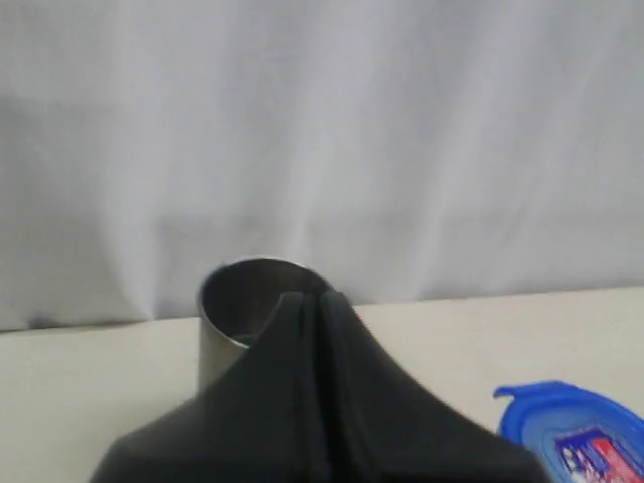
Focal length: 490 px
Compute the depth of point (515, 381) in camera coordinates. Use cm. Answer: 49.2 centimeters
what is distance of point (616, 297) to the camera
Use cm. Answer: 66.4 centimeters
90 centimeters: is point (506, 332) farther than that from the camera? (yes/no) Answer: No
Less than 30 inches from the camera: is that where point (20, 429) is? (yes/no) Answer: Yes
